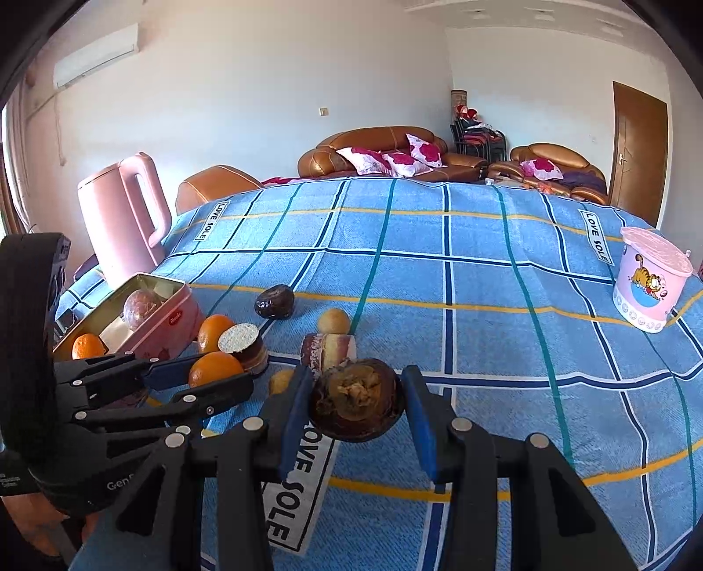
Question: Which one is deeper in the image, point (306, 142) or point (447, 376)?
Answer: Point (306, 142), by depth.

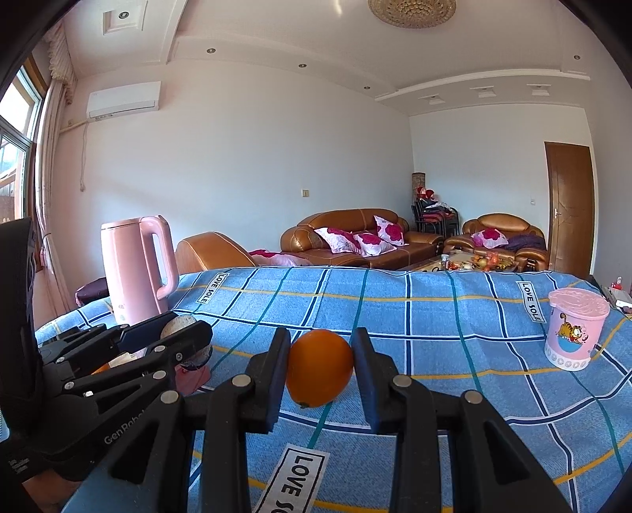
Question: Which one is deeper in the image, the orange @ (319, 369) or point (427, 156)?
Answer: Point (427, 156), by depth.

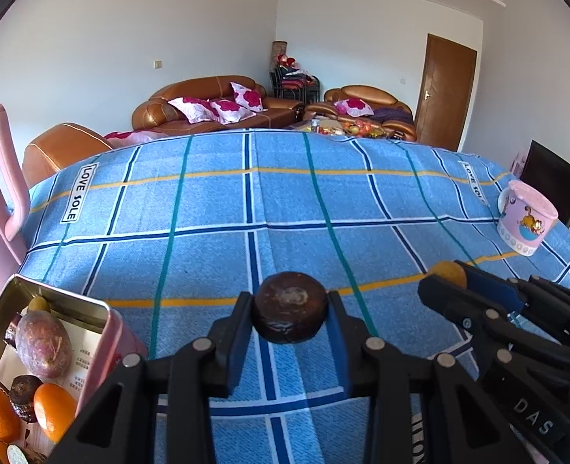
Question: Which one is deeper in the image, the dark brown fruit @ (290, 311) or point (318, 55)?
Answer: Point (318, 55), by depth.

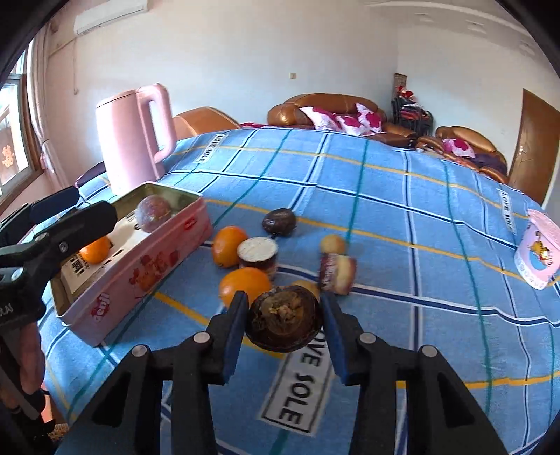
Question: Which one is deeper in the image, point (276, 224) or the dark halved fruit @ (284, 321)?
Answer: Point (276, 224), by depth.

